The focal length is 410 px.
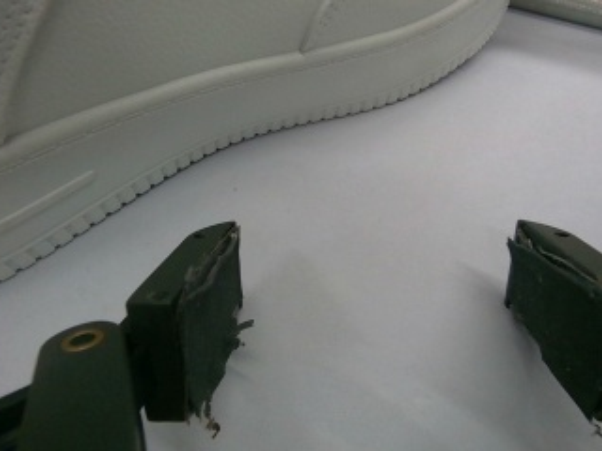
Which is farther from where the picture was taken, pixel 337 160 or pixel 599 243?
pixel 337 160

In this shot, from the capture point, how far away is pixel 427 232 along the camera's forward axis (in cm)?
11.8

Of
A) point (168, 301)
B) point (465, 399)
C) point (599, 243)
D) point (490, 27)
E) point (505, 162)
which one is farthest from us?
point (490, 27)

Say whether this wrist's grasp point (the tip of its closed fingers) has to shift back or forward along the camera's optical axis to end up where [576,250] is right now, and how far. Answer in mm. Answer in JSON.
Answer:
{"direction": "back", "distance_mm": 39}

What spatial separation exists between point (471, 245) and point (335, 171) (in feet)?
0.163

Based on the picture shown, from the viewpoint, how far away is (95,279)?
119mm

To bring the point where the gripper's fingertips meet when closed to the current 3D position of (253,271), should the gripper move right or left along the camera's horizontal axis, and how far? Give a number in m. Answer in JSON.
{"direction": "left", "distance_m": 0.033}

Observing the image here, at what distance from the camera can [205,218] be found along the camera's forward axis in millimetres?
129

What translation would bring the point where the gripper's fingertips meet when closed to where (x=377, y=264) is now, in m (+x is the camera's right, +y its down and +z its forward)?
(0.002, 0.004, 0.002)

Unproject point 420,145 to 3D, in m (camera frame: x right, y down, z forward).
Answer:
(0.042, -0.028, 0.142)

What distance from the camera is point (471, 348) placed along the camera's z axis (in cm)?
9.6

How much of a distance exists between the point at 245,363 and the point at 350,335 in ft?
0.086

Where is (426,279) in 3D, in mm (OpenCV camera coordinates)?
(34, 15, 109)

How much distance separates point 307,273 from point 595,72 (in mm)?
153

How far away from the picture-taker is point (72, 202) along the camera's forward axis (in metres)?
0.120

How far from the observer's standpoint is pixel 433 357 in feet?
0.313

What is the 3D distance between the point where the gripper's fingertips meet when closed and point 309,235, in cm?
2.0

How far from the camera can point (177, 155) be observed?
0.132m

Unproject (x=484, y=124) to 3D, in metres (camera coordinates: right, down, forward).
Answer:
(0.068, -0.037, 0.146)

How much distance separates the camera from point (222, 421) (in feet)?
0.301

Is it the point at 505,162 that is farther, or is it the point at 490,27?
the point at 490,27

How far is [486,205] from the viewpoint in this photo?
0.122 metres

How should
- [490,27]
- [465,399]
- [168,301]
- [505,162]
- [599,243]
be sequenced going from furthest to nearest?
[490,27], [505,162], [599,243], [465,399], [168,301]

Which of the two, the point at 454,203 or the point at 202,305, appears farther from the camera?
the point at 454,203

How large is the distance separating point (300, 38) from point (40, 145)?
7.5 cm

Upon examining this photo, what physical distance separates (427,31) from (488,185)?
2.35 inches

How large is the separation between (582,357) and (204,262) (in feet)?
0.223
